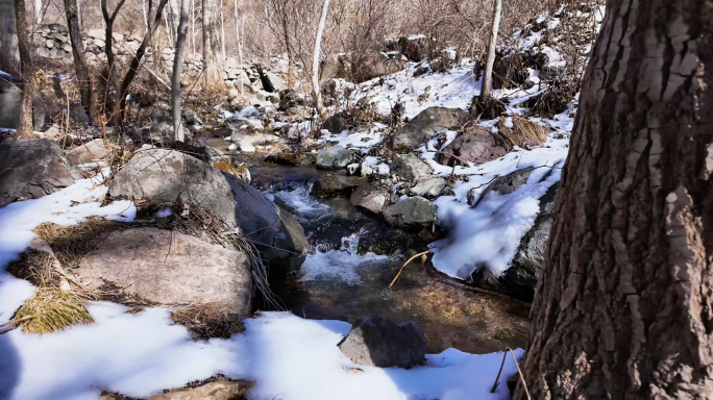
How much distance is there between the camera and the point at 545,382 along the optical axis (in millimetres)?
1378

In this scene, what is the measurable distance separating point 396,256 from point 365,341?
111 inches

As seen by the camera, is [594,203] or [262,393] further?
[262,393]

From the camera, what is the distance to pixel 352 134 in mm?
9375

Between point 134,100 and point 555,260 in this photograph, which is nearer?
point 555,260

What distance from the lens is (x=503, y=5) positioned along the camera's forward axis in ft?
35.1

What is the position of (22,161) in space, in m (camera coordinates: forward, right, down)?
(3.79, -3.15, -0.36)

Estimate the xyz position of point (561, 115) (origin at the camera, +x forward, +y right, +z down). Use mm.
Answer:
(7609, 3886, -1612)

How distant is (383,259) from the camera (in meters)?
4.90

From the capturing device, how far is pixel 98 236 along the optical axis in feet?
9.31

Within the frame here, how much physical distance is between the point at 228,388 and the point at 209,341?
1.32ft

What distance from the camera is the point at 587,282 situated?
1232 millimetres

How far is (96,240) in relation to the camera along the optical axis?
2.80 metres

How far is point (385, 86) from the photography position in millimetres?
12258

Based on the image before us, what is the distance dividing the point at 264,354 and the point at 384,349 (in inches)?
24.6

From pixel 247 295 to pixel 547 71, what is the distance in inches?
312

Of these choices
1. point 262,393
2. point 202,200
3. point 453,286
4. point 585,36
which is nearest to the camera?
point 262,393

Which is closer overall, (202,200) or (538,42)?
(202,200)

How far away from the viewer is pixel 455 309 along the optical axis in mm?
3842

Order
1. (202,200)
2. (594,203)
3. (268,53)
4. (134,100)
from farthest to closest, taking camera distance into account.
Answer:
(268,53)
(134,100)
(202,200)
(594,203)

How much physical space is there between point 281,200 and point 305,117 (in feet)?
18.5

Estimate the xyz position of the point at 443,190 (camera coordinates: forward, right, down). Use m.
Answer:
(5.75, 1.25, -0.14)

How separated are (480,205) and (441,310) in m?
1.71
